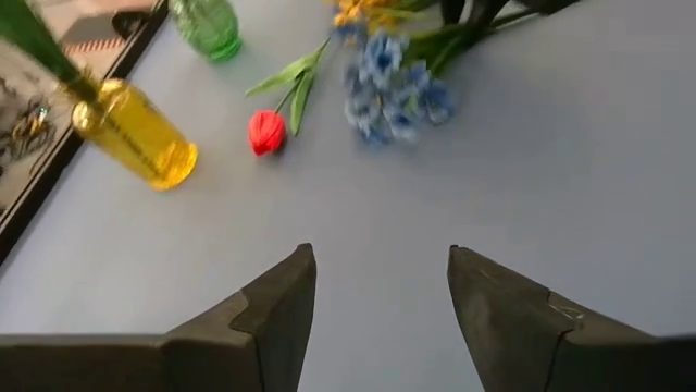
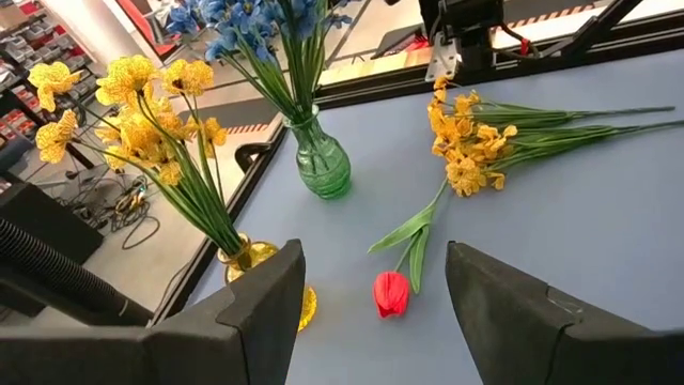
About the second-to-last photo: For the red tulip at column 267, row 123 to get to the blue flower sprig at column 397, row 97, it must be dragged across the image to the right.
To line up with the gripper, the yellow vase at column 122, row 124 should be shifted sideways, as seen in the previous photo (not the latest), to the right.
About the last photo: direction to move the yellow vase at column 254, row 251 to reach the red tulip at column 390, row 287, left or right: right
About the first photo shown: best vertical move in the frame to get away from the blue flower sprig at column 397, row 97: down
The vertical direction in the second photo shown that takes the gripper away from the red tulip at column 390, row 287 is up.
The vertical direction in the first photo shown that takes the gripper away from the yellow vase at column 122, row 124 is down.
